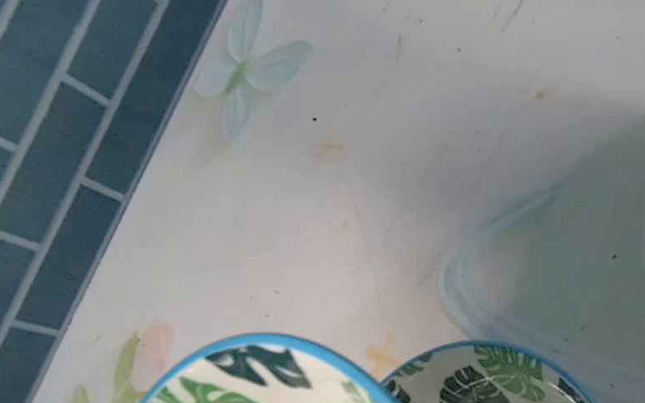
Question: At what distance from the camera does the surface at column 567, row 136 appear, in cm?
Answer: Close to 25.3 cm.

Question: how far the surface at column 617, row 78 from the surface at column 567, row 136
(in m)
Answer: approx 0.033 m

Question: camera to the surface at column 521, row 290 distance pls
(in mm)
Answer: Approximately 238 mm.

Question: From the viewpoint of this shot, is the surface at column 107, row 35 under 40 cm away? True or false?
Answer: False

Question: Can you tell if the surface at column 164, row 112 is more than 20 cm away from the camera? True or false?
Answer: True

